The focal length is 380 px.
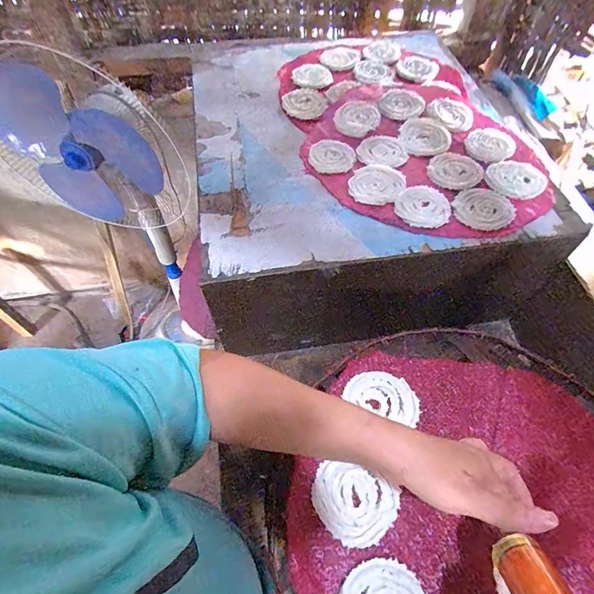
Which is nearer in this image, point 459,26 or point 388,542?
point 388,542

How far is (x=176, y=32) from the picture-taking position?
0.948 metres

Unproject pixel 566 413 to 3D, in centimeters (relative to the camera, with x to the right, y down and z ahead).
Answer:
(29.3, 12.7, 41.1)

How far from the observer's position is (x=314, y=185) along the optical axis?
0.554m

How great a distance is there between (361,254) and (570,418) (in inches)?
11.48

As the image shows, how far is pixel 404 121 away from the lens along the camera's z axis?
0.616 m

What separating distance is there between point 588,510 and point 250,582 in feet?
1.040

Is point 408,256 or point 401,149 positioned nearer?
point 408,256

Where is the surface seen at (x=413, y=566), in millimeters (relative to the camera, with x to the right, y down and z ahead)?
(103, 238, 334)

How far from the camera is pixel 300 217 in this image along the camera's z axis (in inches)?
20.65

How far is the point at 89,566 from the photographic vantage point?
0.602ft

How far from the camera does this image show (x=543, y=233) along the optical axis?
0.503 m

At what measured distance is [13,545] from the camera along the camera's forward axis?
0.544ft

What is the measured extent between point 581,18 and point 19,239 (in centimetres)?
164.9

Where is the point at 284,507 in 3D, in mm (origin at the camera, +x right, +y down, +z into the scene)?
(-12, 197, 355)

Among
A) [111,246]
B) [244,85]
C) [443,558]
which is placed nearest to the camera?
[443,558]

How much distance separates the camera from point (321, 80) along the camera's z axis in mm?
683

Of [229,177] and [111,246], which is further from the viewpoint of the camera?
[111,246]

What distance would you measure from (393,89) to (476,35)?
0.493 meters

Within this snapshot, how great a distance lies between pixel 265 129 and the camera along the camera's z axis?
24.34 inches

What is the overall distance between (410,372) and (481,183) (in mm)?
310

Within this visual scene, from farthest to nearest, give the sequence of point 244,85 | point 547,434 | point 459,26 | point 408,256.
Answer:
1. point 459,26
2. point 244,85
3. point 408,256
4. point 547,434

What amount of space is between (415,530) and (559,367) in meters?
0.253
